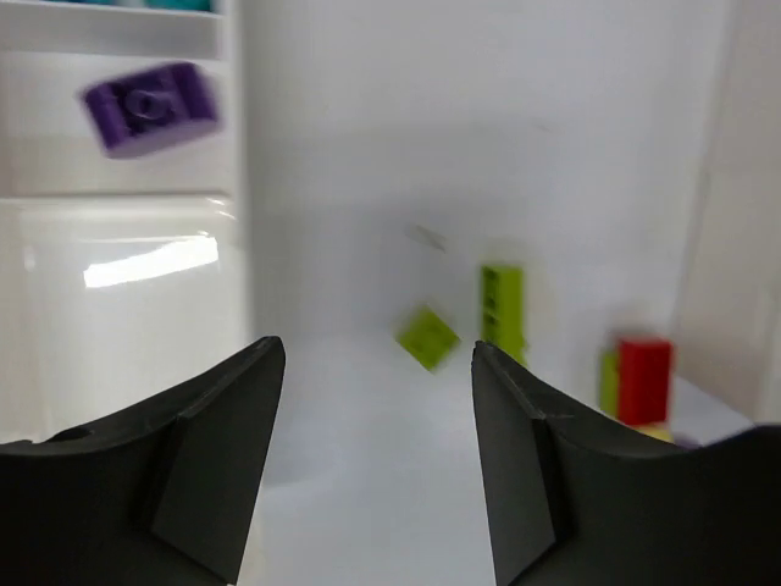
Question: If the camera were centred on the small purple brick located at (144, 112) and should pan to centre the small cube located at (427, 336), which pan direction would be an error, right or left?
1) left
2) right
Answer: 1

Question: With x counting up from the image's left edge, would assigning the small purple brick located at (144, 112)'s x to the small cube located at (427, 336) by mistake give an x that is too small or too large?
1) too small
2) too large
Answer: 1

